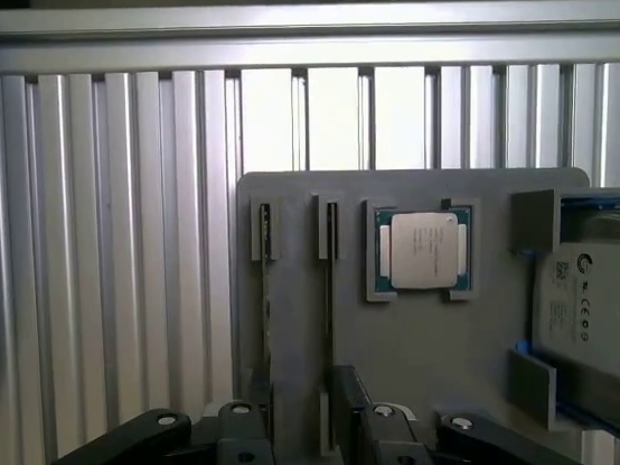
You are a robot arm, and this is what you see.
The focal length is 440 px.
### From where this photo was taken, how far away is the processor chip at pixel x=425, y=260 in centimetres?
24.5 cm

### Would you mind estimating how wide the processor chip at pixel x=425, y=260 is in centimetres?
3.8 cm

